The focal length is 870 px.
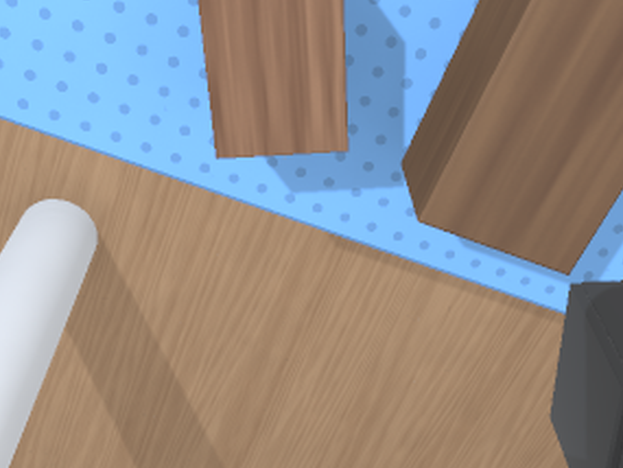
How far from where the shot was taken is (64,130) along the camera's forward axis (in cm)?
27.4

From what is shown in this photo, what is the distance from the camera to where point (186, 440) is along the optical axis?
116.3 cm

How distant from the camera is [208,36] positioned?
220 mm

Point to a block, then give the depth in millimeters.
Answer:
[274, 51], 222 millimeters

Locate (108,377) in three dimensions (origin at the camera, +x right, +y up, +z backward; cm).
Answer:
(-26.3, -18.5, -111.1)

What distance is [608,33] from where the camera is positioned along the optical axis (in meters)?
0.219

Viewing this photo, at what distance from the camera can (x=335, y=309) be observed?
3.520ft

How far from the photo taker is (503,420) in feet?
3.809

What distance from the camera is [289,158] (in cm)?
28.0

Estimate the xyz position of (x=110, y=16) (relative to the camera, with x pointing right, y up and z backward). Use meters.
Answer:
(-0.059, 0.063, -0.258)

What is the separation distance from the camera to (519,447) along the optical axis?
3.882ft
